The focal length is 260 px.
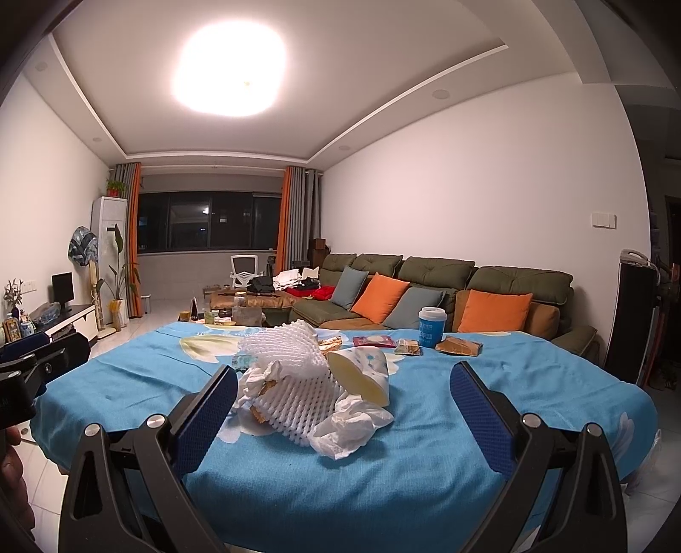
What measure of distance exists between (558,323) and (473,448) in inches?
53.45

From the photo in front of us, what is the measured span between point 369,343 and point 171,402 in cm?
38.5

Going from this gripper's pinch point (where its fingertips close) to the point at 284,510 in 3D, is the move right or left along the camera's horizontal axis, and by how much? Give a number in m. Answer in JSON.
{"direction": "left", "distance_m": 0.046}

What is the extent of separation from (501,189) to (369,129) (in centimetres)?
187.5

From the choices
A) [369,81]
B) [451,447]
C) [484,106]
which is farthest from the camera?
[369,81]

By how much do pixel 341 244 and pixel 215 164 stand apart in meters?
2.600

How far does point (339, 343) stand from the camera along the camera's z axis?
17.26 inches

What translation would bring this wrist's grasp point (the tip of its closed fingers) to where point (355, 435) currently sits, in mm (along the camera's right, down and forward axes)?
(11, 101, 101)

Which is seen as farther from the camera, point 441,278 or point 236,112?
point 236,112

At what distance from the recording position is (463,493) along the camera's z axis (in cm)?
15.4

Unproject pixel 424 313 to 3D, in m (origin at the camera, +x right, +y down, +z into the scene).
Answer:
(0.171, 0.039, 0.530)

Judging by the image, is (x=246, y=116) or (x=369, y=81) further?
(x=246, y=116)

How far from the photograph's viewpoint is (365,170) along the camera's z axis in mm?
3320

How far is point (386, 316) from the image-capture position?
2086mm

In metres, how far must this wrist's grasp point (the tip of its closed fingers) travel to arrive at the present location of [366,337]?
0.447

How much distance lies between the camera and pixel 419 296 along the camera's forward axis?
1899 millimetres

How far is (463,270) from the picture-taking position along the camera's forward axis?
1803 millimetres

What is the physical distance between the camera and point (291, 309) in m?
2.798

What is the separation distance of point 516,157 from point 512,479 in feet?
7.115

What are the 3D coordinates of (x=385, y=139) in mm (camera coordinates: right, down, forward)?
(549, -1993, 2895)

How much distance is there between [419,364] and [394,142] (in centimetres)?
308.7

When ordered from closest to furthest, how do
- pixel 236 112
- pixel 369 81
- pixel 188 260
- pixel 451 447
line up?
pixel 451 447 → pixel 369 81 → pixel 236 112 → pixel 188 260

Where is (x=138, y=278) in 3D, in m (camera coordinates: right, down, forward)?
(-3.270, -0.264, 3.243)

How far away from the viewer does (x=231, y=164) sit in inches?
148.38

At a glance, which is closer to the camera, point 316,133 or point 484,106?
point 484,106

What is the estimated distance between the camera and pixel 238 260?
14.269 ft

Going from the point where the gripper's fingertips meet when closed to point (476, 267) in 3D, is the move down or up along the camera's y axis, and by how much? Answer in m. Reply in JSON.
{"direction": "up", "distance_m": 0.245}
